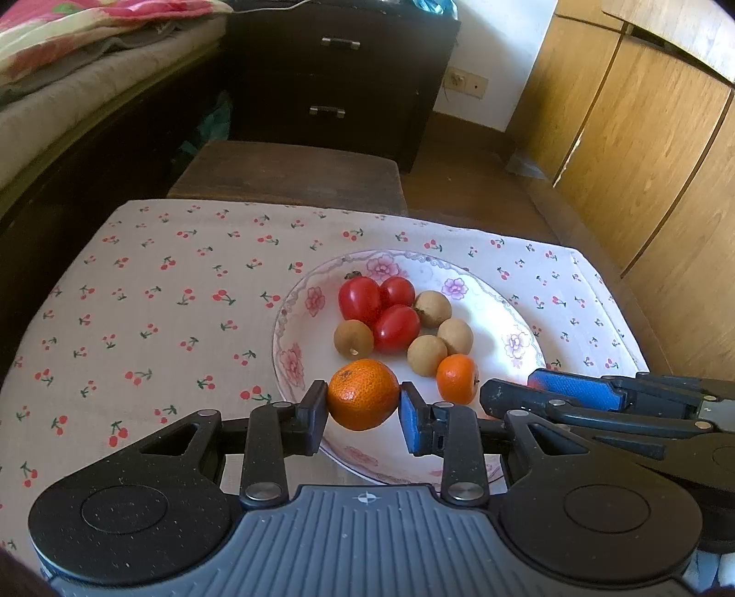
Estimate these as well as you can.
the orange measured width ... 0.03 m
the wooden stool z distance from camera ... 0.38 m
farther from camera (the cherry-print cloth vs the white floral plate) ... The white floral plate
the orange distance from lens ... 0.13 m
